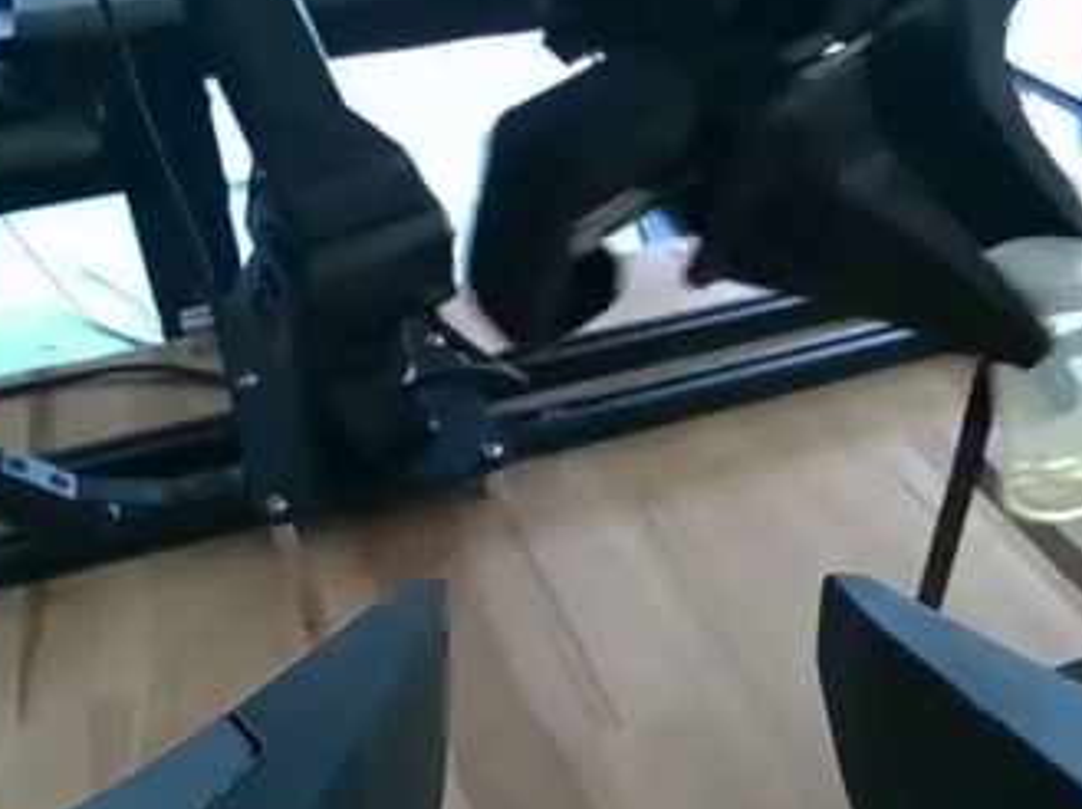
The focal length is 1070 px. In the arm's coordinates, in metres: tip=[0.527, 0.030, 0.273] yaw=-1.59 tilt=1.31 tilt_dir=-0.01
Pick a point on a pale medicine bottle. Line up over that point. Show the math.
Pale medicine bottle: pixel (1060, 271)
Going straight down, the gripper lands: below the picture
Error right in the picture ≈ 0.098 m
Error up in the picture ≈ 0.127 m
Picture right, in the arm's axes = (cos(yaw), sin(yaw)) = (cos(-1.59), sin(-1.59)) = (-0.019, -1.000)
Picture up, in the arm's axes = (-sin(yaw), cos(yaw)) = (1.000, -0.019)
Move = error right × picture right + error up × picture up = 0.098 × (-0.019, -1.000) + 0.127 × (1.000, -0.019) = (0.125, -0.100) m
New position = tip + move = (0.527, 0.030) + (0.125, -0.100) = (0.652, -0.070) m
Distance to move = √(0.125² + (-0.100)²) = 0.160 m
Lined up to begin with (within 0.02 m)? 0.160 ≥ 0.02, so no
